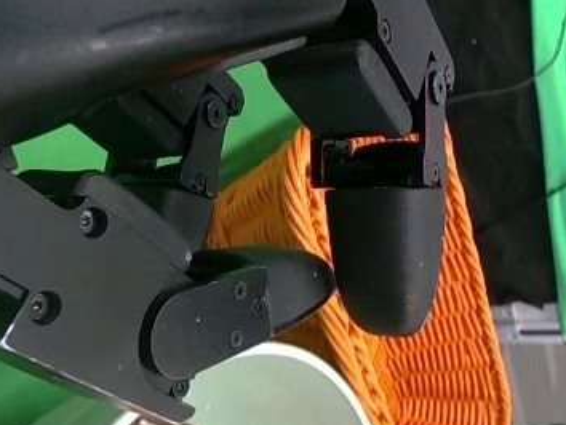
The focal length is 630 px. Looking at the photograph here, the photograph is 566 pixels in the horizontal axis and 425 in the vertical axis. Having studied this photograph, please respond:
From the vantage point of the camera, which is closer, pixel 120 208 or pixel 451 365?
pixel 120 208

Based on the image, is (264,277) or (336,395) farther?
(336,395)

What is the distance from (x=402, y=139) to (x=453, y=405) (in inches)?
14.60

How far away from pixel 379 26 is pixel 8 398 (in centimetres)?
20.1

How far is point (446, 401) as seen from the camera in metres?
0.462

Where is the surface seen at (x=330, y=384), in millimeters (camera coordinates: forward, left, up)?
(245, -19, -67)

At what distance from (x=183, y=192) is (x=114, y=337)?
0.047 metres

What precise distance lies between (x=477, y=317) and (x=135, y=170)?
0.361 metres

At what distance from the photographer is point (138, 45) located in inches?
2.70

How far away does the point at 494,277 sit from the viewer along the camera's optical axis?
978 mm

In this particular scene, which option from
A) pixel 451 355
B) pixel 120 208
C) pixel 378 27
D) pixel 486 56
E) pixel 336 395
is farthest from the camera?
pixel 486 56

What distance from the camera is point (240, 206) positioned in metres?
0.310

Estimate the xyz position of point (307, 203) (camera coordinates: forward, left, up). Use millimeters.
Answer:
(264, -11, 4)

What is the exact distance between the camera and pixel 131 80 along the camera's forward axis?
7.1 cm

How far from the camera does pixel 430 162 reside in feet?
0.426

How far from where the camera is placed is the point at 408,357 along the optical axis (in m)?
0.459

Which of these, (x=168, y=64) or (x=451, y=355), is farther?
(x=451, y=355)

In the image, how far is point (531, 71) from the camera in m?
0.800

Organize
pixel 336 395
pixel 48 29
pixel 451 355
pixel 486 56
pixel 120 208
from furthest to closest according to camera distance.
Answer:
pixel 486 56, pixel 451 355, pixel 336 395, pixel 120 208, pixel 48 29

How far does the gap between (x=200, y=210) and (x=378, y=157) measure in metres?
0.039

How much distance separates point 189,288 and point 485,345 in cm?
39.5

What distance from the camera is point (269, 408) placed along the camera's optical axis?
26.5cm

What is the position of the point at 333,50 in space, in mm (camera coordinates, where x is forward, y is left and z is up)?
(114, -9, 30)
